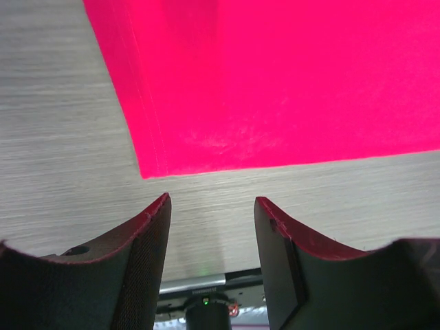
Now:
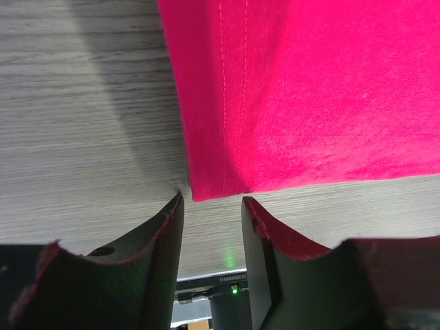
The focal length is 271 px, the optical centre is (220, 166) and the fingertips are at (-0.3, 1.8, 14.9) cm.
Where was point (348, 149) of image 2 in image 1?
[235, 142]
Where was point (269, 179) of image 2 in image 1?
[188, 164]
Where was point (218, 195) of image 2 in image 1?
[156, 174]
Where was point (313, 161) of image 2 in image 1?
[216, 151]
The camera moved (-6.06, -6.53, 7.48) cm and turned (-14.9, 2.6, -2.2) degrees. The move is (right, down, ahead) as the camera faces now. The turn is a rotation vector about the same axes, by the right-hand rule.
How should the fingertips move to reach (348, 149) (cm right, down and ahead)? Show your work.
Match in image 1: (235, 142)
Lens distortion: small
Corrected for the turn = (235, 142) rotated by (14.9, -2.6, 2.2) degrees = (226, 68)
Shift in x = 226 - 348 = -122 px
Pixels from centre = 226 - 220 = 6 px
Depth = (focal length * move right - pixels from centre * move ahead) / shift = (271 * (-6.06) - 6 * 7.48) / (-122) = (-1642.26 - 44.88) / (-122) = -1687.14 / (-122) = 13.8 cm
Right of the camera = (x - centre x) * depth / focal length = (348 - 220) * 13.8 / 271 = 6.5 cm
Down from the camera = (y - centre y) * depth / focal length = (149 - 166) * 13.8 / 271 = -0.9 cm
Offset = (right, down, depth) - fingertips = (6.5, -0.9, 13.8) - (-0.3, 1.8, 14.9) = (6.8, -2.7, -1.1) cm
Is that point where the fingertips would close? no
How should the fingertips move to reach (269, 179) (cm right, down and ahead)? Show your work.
Match in image 1: (188, 164)
Lens distortion: small
Corrected for the turn = (188, 164) rotated by (14.9, -2.6, 2.2) degrees = (175, 90)
Shift in x = 175 - 269 = -94 px
Pixels from centre = 175 - 220 = -45 px
Depth = (focal length * move right - pixels from centre * move ahead) / shift = (271 * (-6.06) - (-45) * 7.48) / (-94) = (-1642.26 - (-336.6)) / (-94) = -1305.66 / (-94) = 13.9 cm
Right of the camera = (x - centre x) * depth / focal length = (269 - 220) * 13.9 / 271 = 2.5 cm
Down from the camera = (y - centre y) * depth / focal length = (179 - 166) * 13.9 / 271 = 0.7 cm
Offset = (right, down, depth) - fingertips = (2.5, 0.7, 13.9) - (-0.3, 1.8, 14.9) = (2.8, -1.1, -1.0) cm
Is that point where the fingertips would close? maybe
